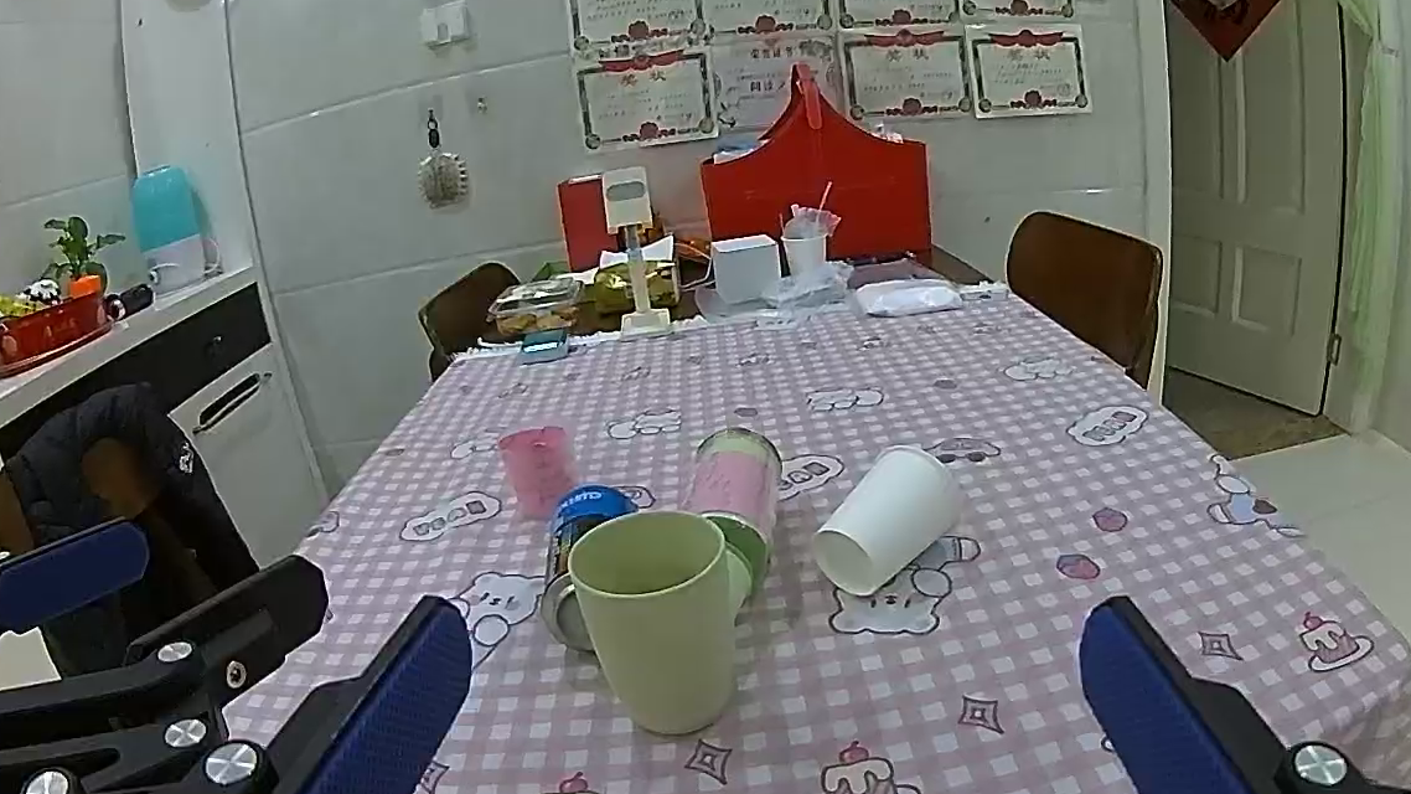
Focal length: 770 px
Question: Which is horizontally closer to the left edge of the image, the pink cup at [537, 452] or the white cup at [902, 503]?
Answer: the pink cup

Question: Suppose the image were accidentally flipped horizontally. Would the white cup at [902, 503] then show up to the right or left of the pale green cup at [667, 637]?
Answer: left

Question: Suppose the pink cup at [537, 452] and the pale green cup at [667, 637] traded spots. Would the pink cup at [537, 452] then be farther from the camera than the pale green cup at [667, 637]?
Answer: no

